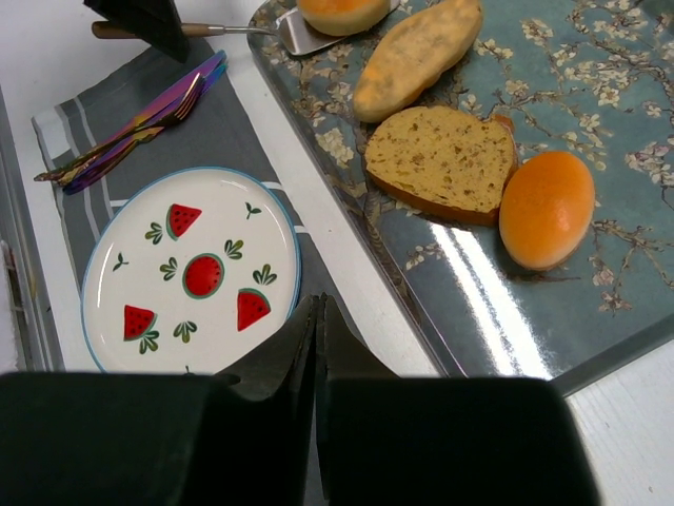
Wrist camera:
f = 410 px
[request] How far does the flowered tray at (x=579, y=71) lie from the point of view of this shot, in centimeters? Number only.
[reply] 33.5
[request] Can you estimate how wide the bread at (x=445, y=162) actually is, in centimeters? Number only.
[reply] 11.0
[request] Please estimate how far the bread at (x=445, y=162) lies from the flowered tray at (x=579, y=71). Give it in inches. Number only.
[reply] 5.7
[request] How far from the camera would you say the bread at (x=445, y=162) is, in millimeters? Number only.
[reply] 314
